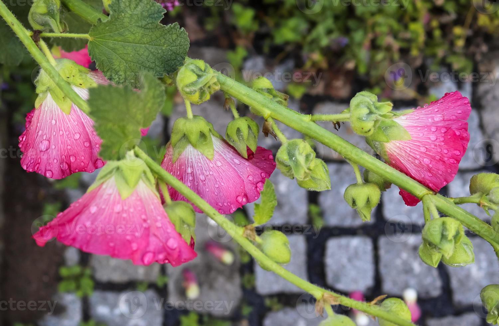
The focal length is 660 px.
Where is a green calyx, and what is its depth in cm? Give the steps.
Position in the image: (126, 175)
Edges: (97, 176), (152, 175)
Size in pixels = √((152 - 97)² + (176 - 175)²) = 55 px
Real size ≈ 2.8 cm
Distance = focal length · real size / size in pixels = 660 · 2.8 / 55 = 33.6 cm
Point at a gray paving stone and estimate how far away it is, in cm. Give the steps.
Position in the image: (208, 275)
Edges: (206, 312), (210, 220)
Size in pixels = √((210 - 206)² + (312 - 220)²) = 92 px
Real size ≈ 13.2 cm
Distance = focal length · real size / size in pixels = 660 · 13.2 / 92 = 94.7 cm
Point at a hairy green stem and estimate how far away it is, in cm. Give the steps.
Position in the image: (255, 250)
Edges: (133, 148), (413, 324)
Size in pixels = √((413 - 133)² + (324 - 148)²) = 331 px
Real size ≈ 17.1 cm
Distance = focal length · real size / size in pixels = 660 · 17.1 / 331 = 34.1 cm
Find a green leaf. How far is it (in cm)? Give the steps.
Position in the image: (124, 113)
Edges: (100, 156), (154, 77)
Size in pixels = √((154 - 100)² + (156 - 77)²) = 96 px
Real size ≈ 4.7 cm
Distance = focal length · real size / size in pixels = 660 · 4.7 / 96 = 32.3 cm
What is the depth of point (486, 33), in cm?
99.5
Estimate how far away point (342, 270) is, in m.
0.955
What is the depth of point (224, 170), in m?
0.399
